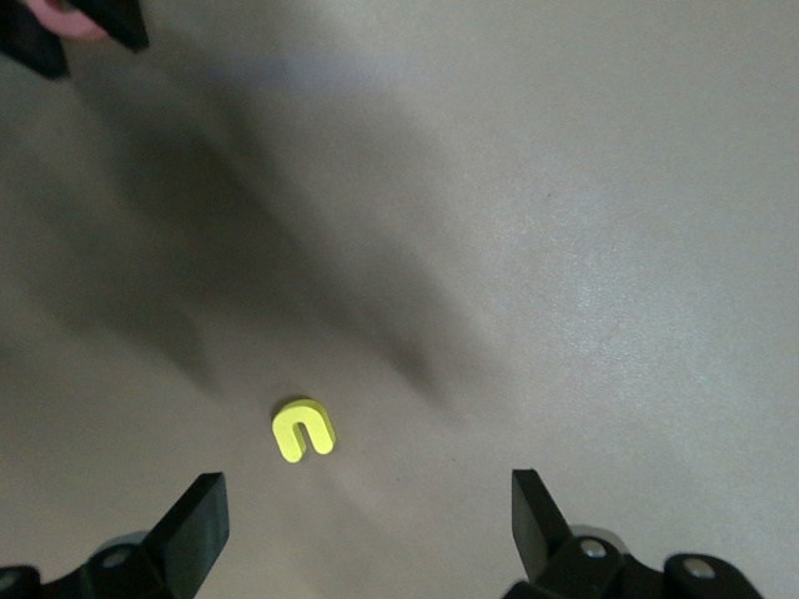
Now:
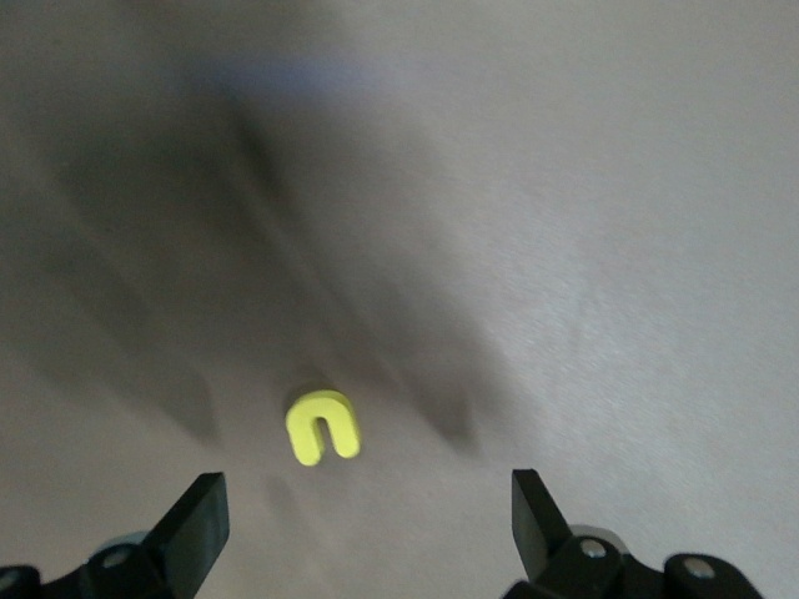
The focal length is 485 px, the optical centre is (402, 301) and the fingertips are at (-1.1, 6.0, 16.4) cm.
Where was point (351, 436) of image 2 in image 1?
[327, 437]
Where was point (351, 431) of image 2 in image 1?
[326, 433]
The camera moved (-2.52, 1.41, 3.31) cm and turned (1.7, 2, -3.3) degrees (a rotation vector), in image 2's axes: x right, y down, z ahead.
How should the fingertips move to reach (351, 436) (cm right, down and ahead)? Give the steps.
In image 1: (327, 437)
Lens distortion: small
Corrected for the turn = (327, 437) rotated by (-1.7, -2, 3.3) degrees = (301, 448)
Parallax in x = 301 − 351 = -50 px
Pixels from centre = 301 − 402 = -101 px
Depth = (focal length × move right − pixels from centre × move ahead) ÷ parallax = (485 × (-2.52) − (-101) × 3.31) ÷ (-50) = (-1222.2 − (-334.31)) ÷ (-50) = -887.89 ÷ (-50) = 17.8 cm
Right of the camera = (x − centre x) × depth ÷ focal length = (351 − 402) × 17.8 ÷ 485 = -1.9 cm
Down from the camera = (y − centre y) × depth ÷ focal length = (436 − 301) × 17.8 ÷ 485 = 5.0 cm
Offset = (right, down, depth) − fingertips = (-1.9, 5.0, 17.8) − (-1.1, 6.0, 16.4) = (-0.8, -1.0, 1.4) cm
If I closed now, would that point be between the fingertips? maybe
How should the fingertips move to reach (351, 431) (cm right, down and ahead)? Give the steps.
In image 1: (326, 433)
Lens distortion: small
Corrected for the turn = (326, 433) rotated by (-1.7, -2, 3.3) degrees = (300, 444)
Parallax in x = 300 − 351 = -51 px
Pixels from centre = 300 − 402 = -102 px
Depth = (focal length × move right − pixels from centre × move ahead) ÷ parallax = (485 × (-2.52) − (-102) × 3.31) ÷ (-51) = (-1222.2 − (-337.62)) ÷ (-51) = -884.58 ÷ (-51) = 17.3 cm
Right of the camera = (x − centre x) × depth ÷ focal length = (351 − 402) × 17.3 ÷ 485 = -1.8 cm
Down from the camera = (y − centre y) × depth ÷ focal length = (431 − 301) × 17.3 ÷ 485 = 4.6 cm
Offset = (right, down, depth) − fingertips = (-1.8, 4.6, 17.3) − (-1.1, 6.0, 16.4) = (-0.7, -1.4, 0.9) cm
If I closed now, would that point be between the fingertips? maybe
